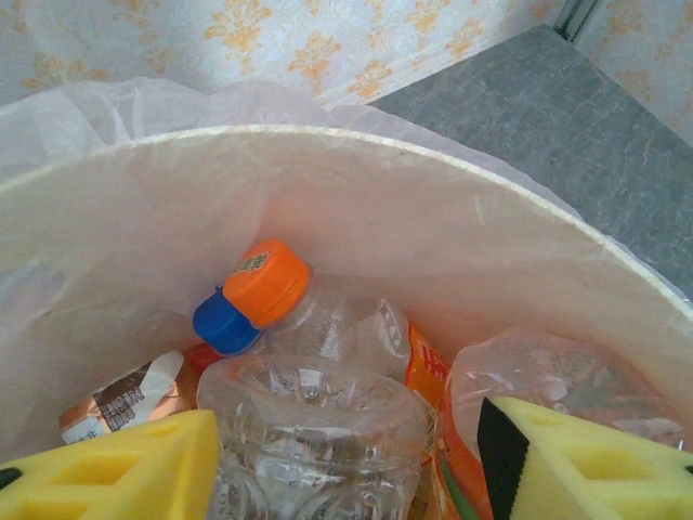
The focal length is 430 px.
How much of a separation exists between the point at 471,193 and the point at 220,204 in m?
0.082

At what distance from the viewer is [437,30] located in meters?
0.490

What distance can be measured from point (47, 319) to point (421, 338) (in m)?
0.142

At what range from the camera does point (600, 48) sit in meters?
0.612

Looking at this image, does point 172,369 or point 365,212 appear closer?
point 365,212

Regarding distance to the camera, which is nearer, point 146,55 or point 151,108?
point 151,108

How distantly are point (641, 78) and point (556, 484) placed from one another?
712mm

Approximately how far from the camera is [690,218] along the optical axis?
1.560ft

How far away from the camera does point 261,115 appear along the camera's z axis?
0.125m

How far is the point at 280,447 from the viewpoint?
0.114 m

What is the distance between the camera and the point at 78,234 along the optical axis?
0.130 meters

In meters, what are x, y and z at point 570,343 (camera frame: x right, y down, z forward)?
(0.069, 0.025, 0.127)

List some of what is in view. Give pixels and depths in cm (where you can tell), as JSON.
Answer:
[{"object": "clear bottle", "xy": [315, 424]}, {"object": "orange-capped bottle", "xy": [267, 282], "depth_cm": 15.0}, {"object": "blue cap", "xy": [222, 323], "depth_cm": 17.4}]

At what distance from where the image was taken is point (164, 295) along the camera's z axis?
0.589 feet

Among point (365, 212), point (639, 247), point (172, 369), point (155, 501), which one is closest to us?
point (155, 501)

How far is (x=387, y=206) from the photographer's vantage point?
5.59 inches

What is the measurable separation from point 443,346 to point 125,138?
5.73 inches

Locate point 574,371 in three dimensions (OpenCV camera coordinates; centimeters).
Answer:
(6.5, 3.1, 11.8)
